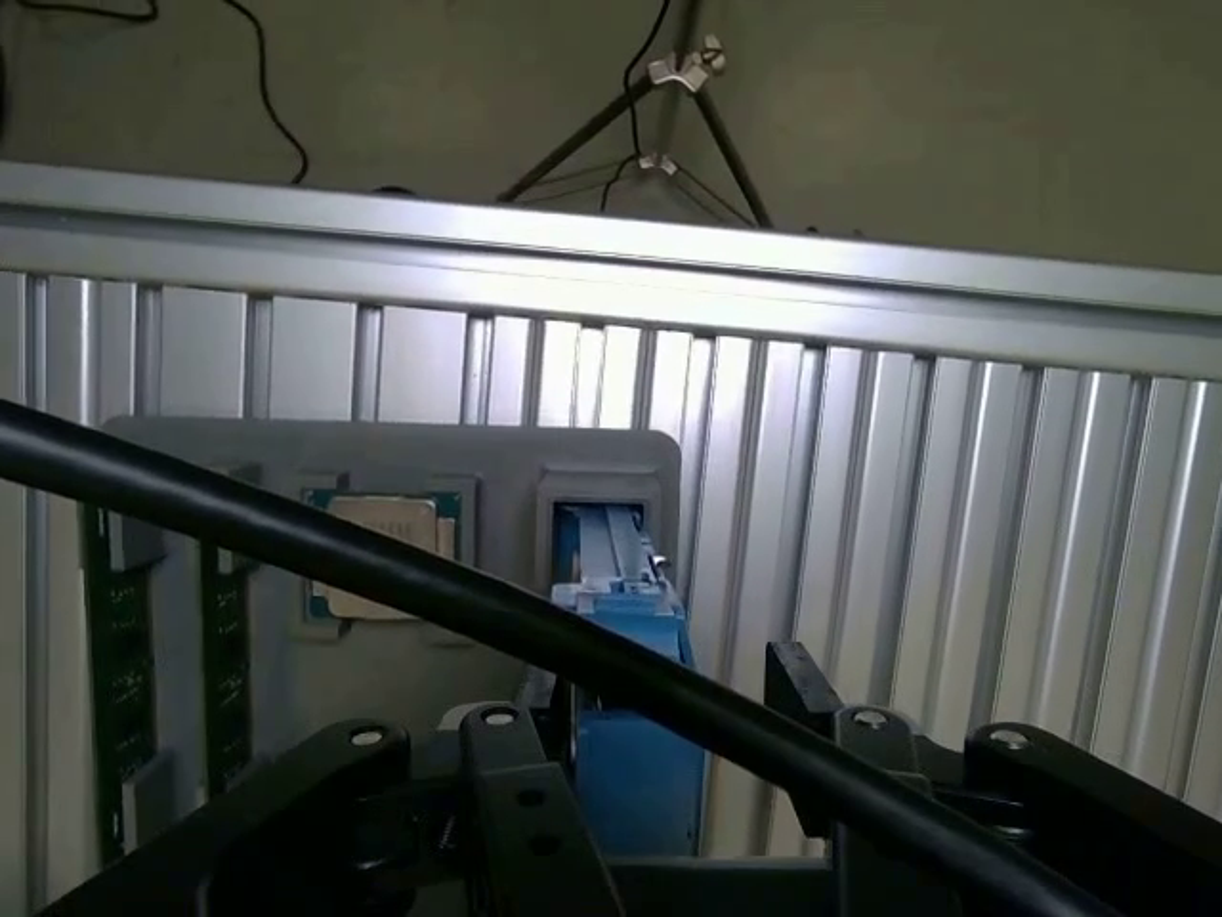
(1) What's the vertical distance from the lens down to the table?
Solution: 272 mm
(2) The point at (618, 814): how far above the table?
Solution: 167 mm
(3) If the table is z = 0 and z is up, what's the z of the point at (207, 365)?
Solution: 0 mm
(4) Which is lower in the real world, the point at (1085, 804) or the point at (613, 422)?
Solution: the point at (613, 422)
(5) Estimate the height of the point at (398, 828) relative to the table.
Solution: 184 mm
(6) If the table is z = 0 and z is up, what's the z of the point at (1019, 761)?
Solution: 181 mm
